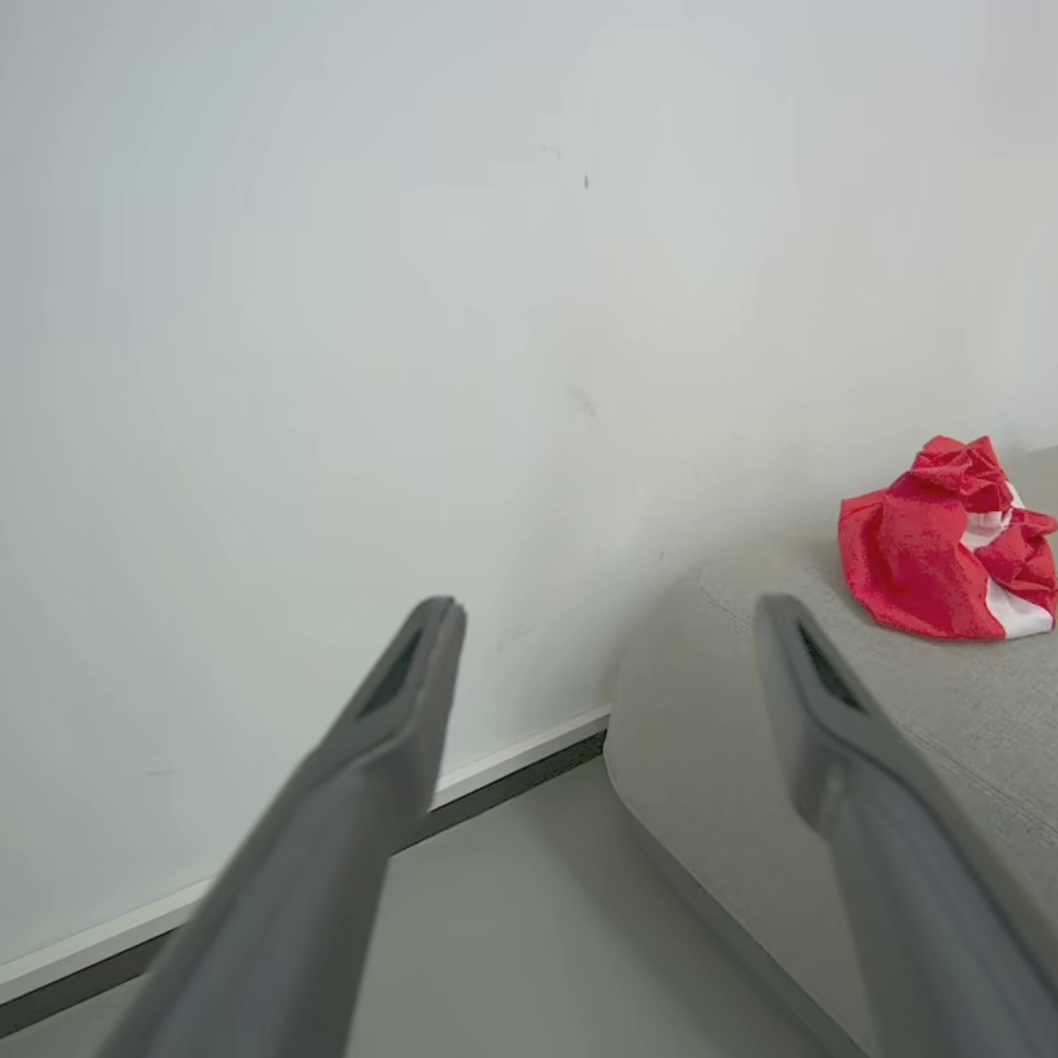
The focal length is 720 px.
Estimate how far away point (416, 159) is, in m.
0.434
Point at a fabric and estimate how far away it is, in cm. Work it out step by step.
Pixel: (945, 553)
Edge pixels: (839, 537), (1044, 537)
Size in pixels = 1044 - 839 = 205 px
True size: about 14.8 cm
Distance from the camera = focal length * true size / size in pixels = 720 * 14.8 / 205 = 52.0 cm
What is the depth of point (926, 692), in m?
0.471
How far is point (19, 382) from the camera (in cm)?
36.0
